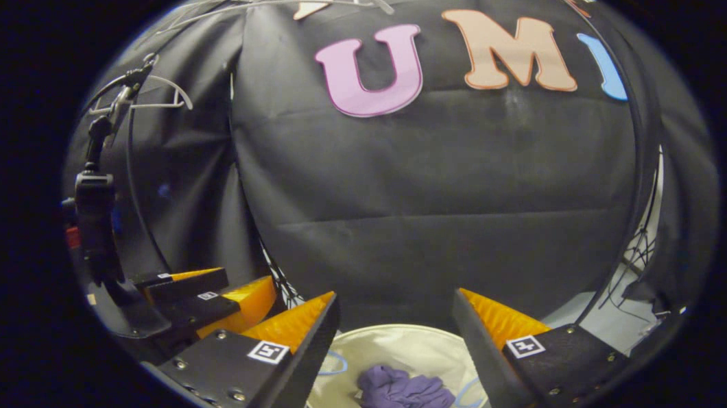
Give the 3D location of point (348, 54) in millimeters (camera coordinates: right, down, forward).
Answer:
(-56, -449, 453)

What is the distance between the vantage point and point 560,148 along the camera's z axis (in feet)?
1.169

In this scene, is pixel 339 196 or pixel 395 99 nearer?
pixel 395 99

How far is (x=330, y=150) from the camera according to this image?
0.534 meters

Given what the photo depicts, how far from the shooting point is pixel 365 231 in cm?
56.4

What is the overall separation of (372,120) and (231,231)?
0.550 meters

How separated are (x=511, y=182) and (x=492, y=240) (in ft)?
0.576

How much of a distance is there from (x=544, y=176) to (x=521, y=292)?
42.1 centimetres

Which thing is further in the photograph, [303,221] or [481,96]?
[303,221]

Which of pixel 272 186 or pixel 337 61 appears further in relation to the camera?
pixel 272 186

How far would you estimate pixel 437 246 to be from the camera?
1.713 feet

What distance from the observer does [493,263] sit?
0.496 m

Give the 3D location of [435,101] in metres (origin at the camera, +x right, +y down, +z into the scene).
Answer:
(0.158, -0.270, 0.433)

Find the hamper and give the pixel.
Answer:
[391,348]

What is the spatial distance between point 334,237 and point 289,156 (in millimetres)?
283

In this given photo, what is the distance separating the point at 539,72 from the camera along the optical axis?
12.07 inches

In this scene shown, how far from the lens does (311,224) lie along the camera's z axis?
605 mm

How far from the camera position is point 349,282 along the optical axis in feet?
2.077
